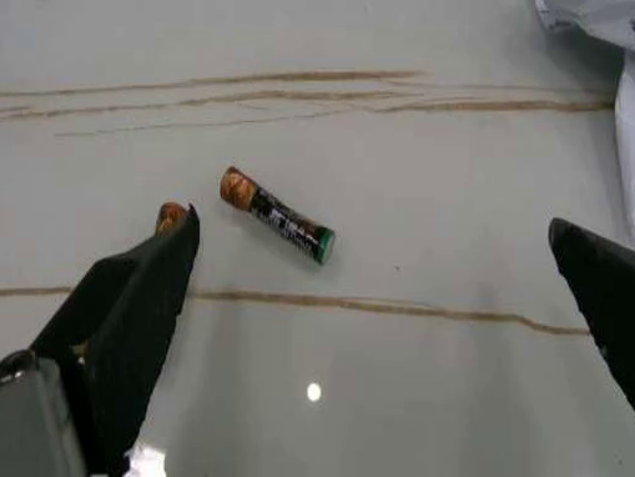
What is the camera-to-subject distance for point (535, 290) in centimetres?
13.4

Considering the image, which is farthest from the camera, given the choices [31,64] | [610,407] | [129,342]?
[31,64]

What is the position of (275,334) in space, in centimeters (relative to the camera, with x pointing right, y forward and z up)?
(-1.3, 12.8, -2.2)

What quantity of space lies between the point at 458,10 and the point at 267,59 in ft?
0.338

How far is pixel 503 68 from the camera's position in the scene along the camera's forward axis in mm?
186

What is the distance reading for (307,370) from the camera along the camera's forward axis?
12.2cm

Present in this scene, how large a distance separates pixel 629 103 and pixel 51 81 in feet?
0.810

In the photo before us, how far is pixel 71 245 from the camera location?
5.61 inches

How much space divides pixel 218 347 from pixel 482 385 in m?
0.080

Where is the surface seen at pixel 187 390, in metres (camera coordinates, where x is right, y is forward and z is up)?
(-0.038, 0.120, -0.033)

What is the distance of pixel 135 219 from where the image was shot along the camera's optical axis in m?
0.148

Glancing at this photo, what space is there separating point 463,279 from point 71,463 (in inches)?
4.50

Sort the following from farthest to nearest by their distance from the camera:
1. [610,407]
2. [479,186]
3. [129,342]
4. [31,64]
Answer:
[31,64], [479,186], [610,407], [129,342]

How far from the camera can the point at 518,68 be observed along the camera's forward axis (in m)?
0.186

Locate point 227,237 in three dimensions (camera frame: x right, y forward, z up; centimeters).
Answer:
(-3.2, 14.4, 0.0)

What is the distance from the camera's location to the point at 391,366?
0.402 feet

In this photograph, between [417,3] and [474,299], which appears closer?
[474,299]

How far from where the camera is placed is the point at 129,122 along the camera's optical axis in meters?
0.170

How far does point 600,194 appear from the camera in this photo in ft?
0.498

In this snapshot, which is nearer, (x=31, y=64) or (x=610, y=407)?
(x=610, y=407)

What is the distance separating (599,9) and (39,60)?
0.248m

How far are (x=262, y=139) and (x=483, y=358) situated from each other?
103 millimetres

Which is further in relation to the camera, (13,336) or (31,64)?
(31,64)
